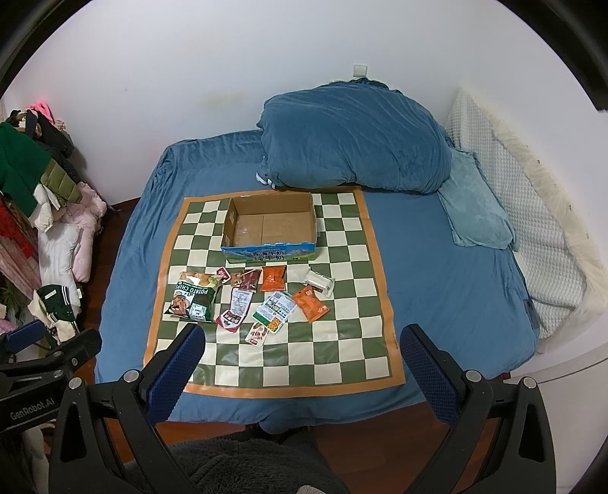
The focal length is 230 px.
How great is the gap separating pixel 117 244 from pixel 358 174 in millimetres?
1870

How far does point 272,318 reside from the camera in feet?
2.449

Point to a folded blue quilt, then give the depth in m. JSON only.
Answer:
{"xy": [357, 141], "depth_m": 0.883}

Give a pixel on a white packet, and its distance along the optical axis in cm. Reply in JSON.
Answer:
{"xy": [320, 285], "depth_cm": 79.3}

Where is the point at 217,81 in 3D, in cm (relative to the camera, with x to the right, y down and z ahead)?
(-50.5, -104.7, 103.3)

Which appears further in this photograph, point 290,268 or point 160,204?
point 160,204

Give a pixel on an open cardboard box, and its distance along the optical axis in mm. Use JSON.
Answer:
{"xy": [271, 227], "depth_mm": 955}

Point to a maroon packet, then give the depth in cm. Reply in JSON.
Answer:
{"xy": [238, 308], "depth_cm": 76.7}

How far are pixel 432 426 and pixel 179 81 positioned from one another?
8.120 feet

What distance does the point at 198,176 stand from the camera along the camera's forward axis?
1153 millimetres

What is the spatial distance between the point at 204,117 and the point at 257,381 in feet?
4.889

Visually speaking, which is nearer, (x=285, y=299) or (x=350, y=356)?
(x=350, y=356)

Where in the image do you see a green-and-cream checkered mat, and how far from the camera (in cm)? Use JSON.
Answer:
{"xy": [304, 353], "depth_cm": 68.0}

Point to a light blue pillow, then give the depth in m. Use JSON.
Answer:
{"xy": [479, 213], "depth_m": 0.874}

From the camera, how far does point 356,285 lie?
2.669ft

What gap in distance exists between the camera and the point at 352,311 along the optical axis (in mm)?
759

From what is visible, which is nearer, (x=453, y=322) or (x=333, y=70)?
(x=453, y=322)

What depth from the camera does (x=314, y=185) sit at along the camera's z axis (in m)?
0.991

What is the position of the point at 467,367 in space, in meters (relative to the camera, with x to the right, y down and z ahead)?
(0.566, 0.373, 0.594)

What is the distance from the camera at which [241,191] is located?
1080 millimetres

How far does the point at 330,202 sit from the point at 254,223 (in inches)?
13.80

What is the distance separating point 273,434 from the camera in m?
0.638

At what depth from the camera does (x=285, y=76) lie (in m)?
1.062
